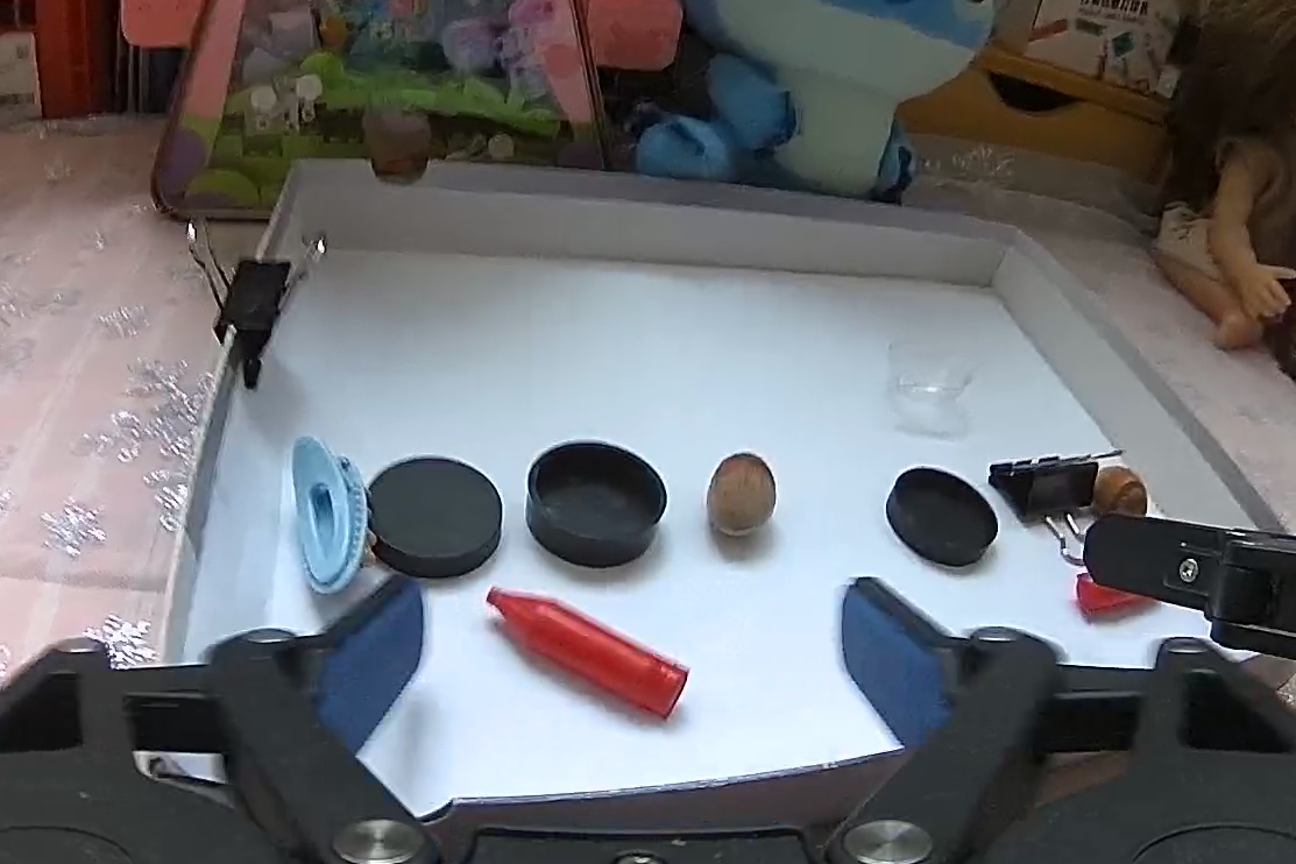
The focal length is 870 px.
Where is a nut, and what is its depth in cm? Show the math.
Location: (741, 494)
Opposite edges: (738, 453), (744, 538)
Apparent size = sqrt((744 - 738)**2 + (538 - 453)**2) = 85 px
Actual size ~ 2.2 cm
Distance from the camera = focal length * actual size / apparent size = 870 * 2.2 / 85 = 22.5 cm
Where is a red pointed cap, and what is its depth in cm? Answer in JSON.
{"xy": [587, 667], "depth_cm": 17.3}
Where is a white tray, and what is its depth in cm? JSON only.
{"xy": [644, 206], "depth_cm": 31.4}
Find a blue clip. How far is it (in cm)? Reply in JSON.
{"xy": [325, 516], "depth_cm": 18.4}
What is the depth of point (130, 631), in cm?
15.8
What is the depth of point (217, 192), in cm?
29.6
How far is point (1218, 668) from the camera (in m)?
0.08
